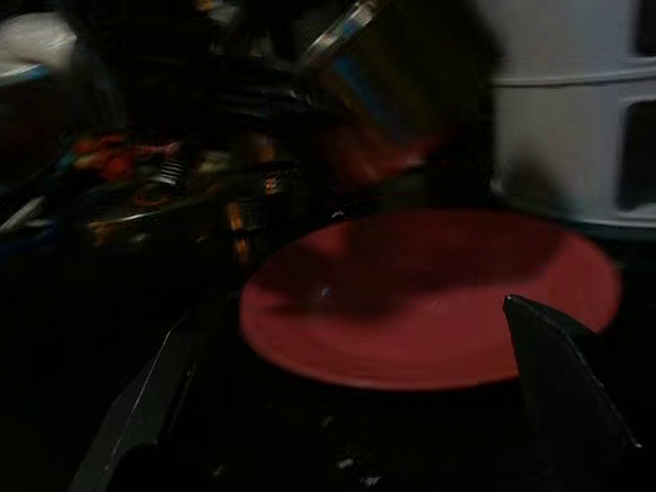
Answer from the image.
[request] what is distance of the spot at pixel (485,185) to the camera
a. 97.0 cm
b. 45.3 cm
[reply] b
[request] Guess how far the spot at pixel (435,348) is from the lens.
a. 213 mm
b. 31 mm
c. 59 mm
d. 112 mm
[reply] a
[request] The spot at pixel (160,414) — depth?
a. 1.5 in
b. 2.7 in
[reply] b
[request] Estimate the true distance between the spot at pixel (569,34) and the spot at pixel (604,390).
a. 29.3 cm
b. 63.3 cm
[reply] a
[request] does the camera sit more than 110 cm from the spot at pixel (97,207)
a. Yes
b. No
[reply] b
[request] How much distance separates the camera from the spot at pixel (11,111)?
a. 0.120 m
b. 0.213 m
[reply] b
